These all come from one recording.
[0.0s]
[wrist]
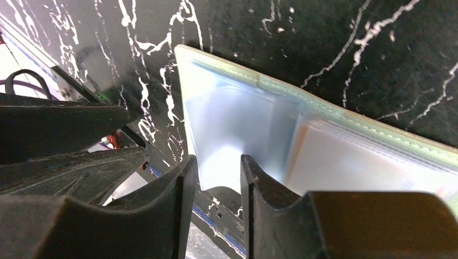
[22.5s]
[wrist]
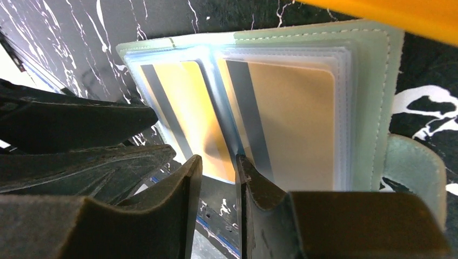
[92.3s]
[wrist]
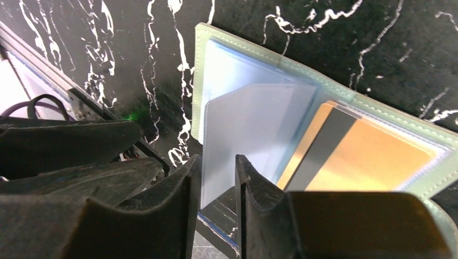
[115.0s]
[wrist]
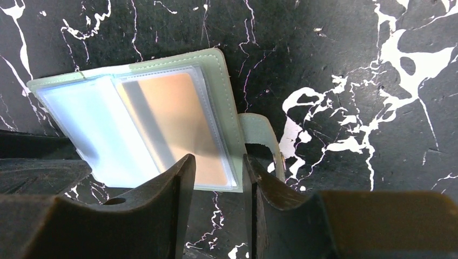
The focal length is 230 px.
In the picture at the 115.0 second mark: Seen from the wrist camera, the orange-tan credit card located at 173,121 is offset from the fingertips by 0.029 m left.
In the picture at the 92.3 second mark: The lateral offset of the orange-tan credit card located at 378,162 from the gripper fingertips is 0.088 m right.
